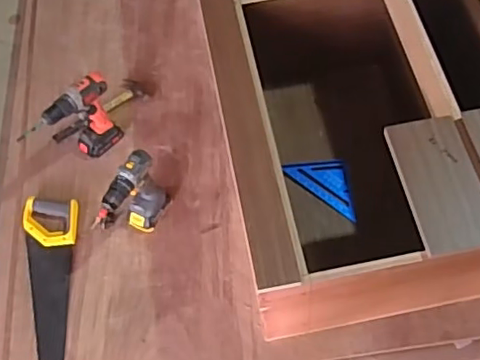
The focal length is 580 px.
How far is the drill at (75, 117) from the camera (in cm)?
153.7
